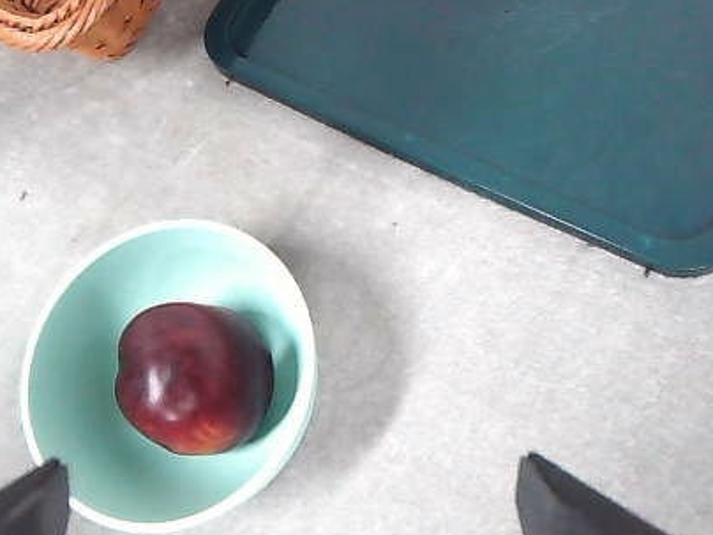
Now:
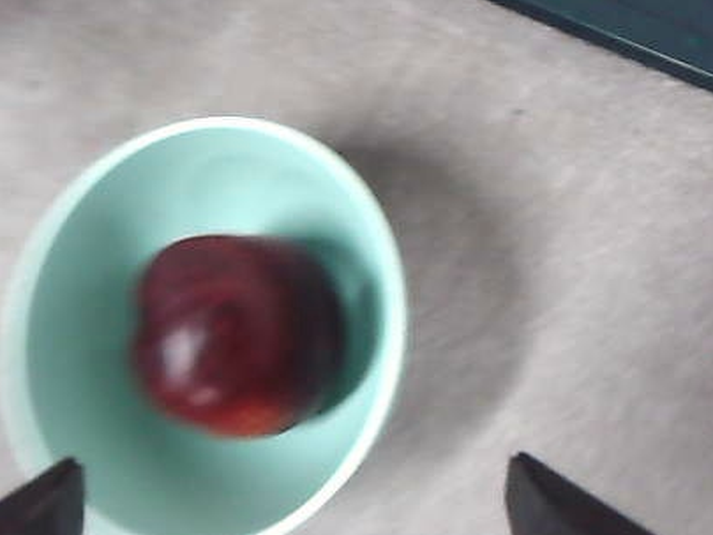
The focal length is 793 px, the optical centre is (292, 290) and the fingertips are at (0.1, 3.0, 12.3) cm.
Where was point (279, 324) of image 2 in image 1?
[226, 366]
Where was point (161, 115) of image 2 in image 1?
[132, 220]
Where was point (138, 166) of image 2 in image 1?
[120, 255]
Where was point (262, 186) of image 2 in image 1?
[212, 271]
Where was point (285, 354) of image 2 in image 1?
[230, 388]
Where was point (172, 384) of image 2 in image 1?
[147, 406]
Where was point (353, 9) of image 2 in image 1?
[278, 149]
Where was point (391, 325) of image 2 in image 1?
[307, 371]
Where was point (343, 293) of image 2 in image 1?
[272, 349]
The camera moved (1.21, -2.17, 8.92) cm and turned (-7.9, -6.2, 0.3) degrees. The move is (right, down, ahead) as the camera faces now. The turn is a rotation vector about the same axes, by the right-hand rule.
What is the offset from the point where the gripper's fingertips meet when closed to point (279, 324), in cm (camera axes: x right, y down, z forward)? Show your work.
In image 1: (226, 366)
Lens distortion: small
Corrected for the turn = (226, 366) rotated by (7.9, 6.2, -0.3) degrees = (312, 256)
Disparity in y = 256 − 324 = -68 px
Pixels from centre = 256 − 290 = -34 px
Depth = (focal length × move down − pixels from centre × move ahead) ÷ disparity = (793 × (-2.17) − (-34) × 8.92) ÷ (-68) = (-1720.81 − (-303.28)) ÷ (-68) = -1417.53 ÷ (-68) = 20.8 cm
Right of the camera = (x − centre x) × depth ÷ focal length = (279 − 292) × 20.8 ÷ 793 = -0.3 cm
Down from the camera = (y − centre y) × depth ÷ focal length = (324 − 290) × 20.8 ÷ 793 = 0.9 cm
From the fingertips = (right, down, depth) − fingertips = (-0.3, 0.9, 20.8) − (0.1, 3.0, 12.3) = (-0.4, -2.1, 8.5) cm
Between the fingers? no
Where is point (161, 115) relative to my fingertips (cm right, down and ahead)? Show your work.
In image 1: (132, 220)
Lens distortion: small
Corrected for the turn = (132, 220) rotated by (7.9, 6.2, -0.3) degrees = (217, 110)
Disparity in x = 217 − 161 = 56 px
Pixels from centre = 217 − 292 = -75 px
Depth = (focal length × move right − pixels from centre × move ahead) ÷ disparity = (793 × 1.21 − (-75) × 8.92) ÷ 56 = (959.53 − (-669)) ÷ 56 = 1628.53 ÷ 56 = 29.1 cm
Right of the camera = (x − centre x) × depth ÷ focal length = (161 − 292) × 29.1 ÷ 793 = -4.8 cm
Down from the camera = (y − centre y) × depth ÷ focal length = (115 − 290) × 29.1 ÷ 793 = -6.4 cm
From the fingertips = (right, down, depth) − fingertips = (-4.8, -6.4, 29.1) − (0.1, 3.0, 12.3) = (-4.9, -9.4, 16.8) cm
Between the fingers? no
